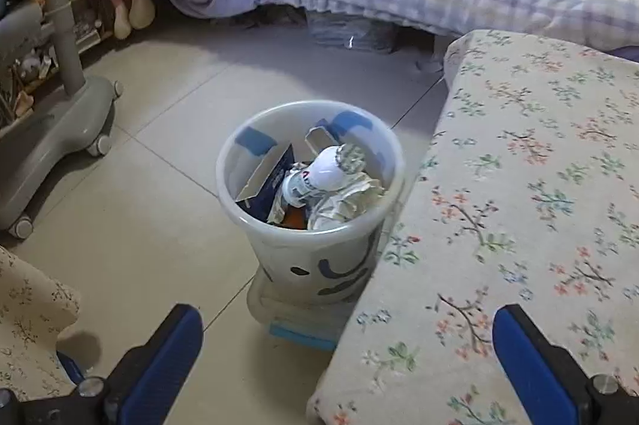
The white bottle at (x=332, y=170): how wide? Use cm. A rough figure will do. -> 3 centimeters
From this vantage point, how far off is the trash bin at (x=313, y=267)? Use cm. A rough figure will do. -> 36 centimeters
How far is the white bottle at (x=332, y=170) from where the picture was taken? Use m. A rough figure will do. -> 0.29 meters
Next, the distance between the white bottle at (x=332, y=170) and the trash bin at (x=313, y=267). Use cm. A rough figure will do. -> 11 centimeters
